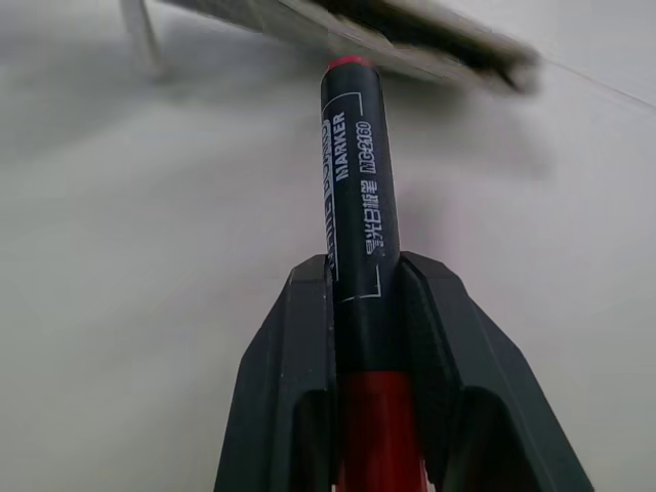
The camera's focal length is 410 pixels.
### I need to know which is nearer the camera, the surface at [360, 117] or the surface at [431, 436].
The surface at [431, 436].

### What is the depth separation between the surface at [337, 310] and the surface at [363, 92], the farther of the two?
0.022 m.

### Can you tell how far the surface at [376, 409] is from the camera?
0.071 m.

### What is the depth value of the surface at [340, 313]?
0.081 m.

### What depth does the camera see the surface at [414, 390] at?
0.073 m.

